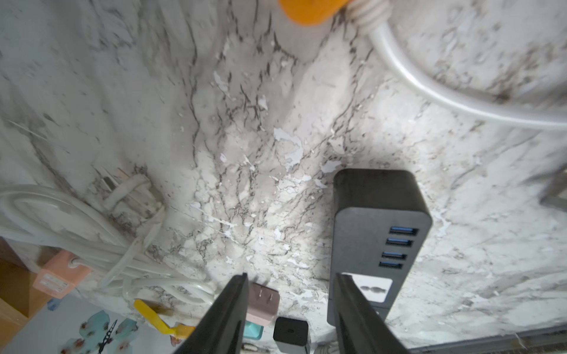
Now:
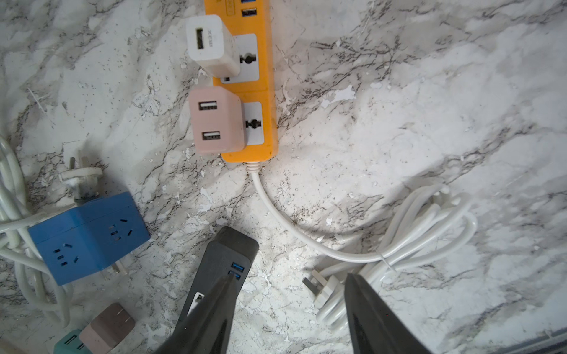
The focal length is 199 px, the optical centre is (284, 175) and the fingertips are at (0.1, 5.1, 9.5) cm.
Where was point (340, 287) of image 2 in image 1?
out of view
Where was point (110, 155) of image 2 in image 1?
[137, 150]
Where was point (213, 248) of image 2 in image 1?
[347, 220]
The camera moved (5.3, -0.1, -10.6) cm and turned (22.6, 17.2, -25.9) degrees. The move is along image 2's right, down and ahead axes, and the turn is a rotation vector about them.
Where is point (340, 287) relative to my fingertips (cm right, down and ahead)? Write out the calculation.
Same point in image 1: out of view, so can't triangulate
Depth by eye ≈ 20.0 cm
Right of the camera ≈ 5.6 cm
Down from the camera ≈ 10.5 cm
From the fingertips = (right, down, depth) − fingertips = (5.6, 10.5, 20.0) − (0.1, 5.1, 9.5) = (5.5, 5.4, 10.5) cm
Would the fingertips close on that exact spot? no
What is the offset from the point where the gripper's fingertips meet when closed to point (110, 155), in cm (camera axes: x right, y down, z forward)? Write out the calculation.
Same point in image 1: (137, 150)
Lens distortion: small
Corrected for the turn = (137, 150) rotated by (-22.6, -17.2, 25.9) degrees = (45, 136)
Disparity in x = 45 − 110 = -65 px
Pixels from centre = 45 − 284 = -239 px
Depth = (focal length × move right − pixels from centre × move ahead) ÷ disparity = (199 × 5.3 − (-239) × (-10.6)) ÷ (-65) = (1054.7 − 2533.4) ÷ (-65) = -1478.7 ÷ (-65) = 22.7 cm
Right of the camera ≈ -20.0 cm
Down from the camera ≈ -2.2 cm
From the fingertips = (right, down, depth) − fingertips = (-20.0, -2.2, 22.7) − (0.1, 5.1, 9.5) = (-20.1, -7.3, 13.2) cm
Would the fingertips close on that exact spot? no
